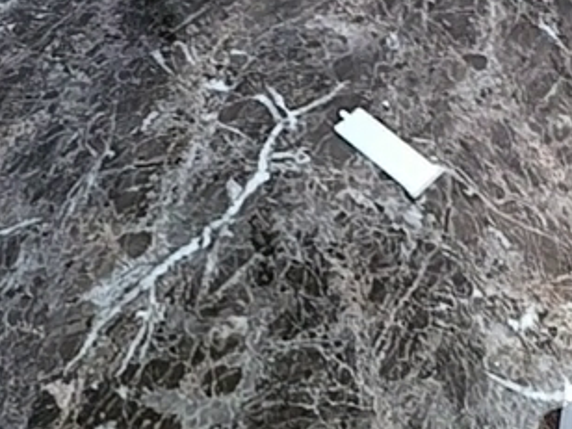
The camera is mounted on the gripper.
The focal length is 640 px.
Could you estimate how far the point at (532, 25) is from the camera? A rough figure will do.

~43 cm

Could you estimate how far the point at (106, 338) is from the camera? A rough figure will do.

~29 cm

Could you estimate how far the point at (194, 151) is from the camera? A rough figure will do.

~35 cm

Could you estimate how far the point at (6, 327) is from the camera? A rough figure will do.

~29 cm

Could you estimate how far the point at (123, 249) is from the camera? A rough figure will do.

~32 cm

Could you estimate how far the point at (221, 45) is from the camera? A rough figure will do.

~39 cm

